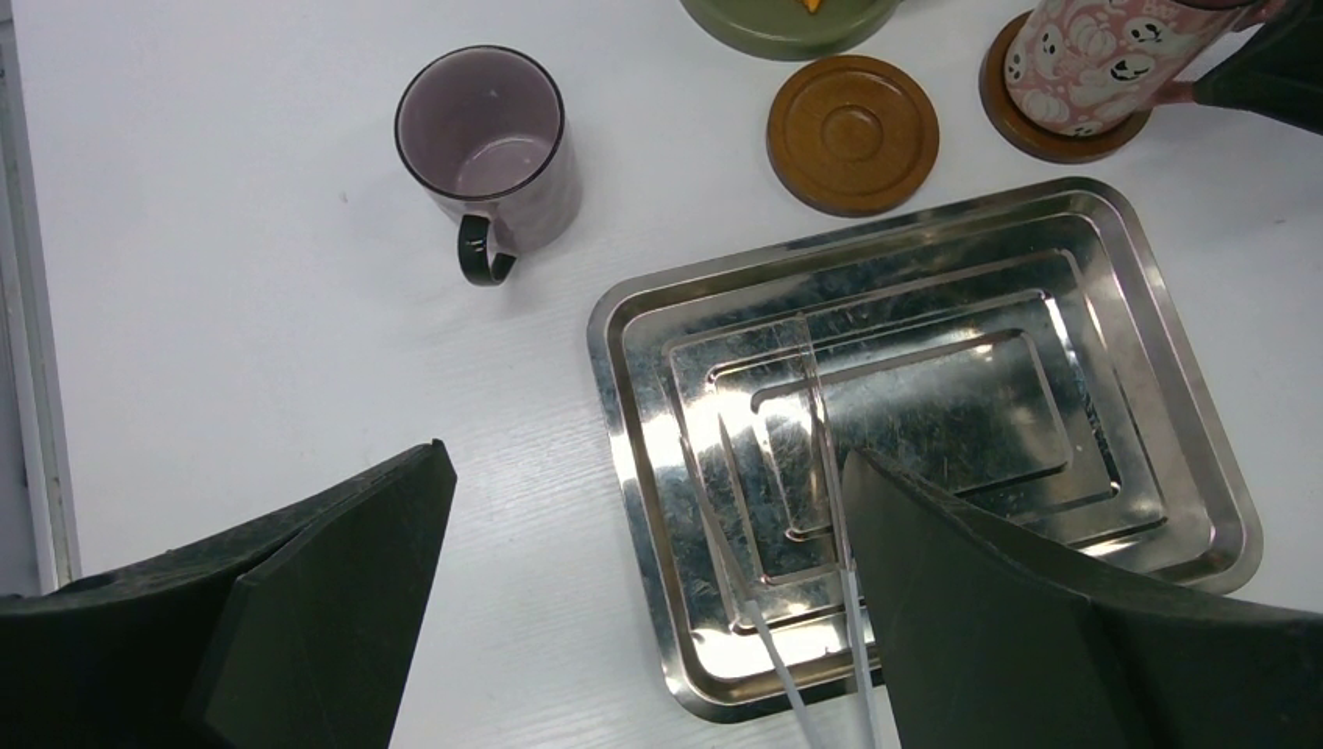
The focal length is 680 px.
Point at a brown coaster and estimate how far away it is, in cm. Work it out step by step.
Location: (852, 124)
Edges: (768, 136), (938, 136)
Apparent size = 938 − 768 = 170 px
Actual size ≈ 10.8 cm
Distance from the camera = focal length × actual size / apparent size = 680 × 10.8 / 170 = 43.2 cm
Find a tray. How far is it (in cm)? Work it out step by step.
Location: (985, 312)
Edges: (628, 515), (1196, 365)
Apparent size = √((1196 − 628)² + (515 − 365)²) = 587 px
Actual size ≈ 34.6 cm
Distance from the camera = focal length × actual size / apparent size = 680 × 34.6 / 587 = 40.1 cm
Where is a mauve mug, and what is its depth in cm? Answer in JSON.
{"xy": [479, 116], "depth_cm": 39.5}
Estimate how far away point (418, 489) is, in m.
0.13
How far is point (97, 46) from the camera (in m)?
0.46
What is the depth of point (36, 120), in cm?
44.8
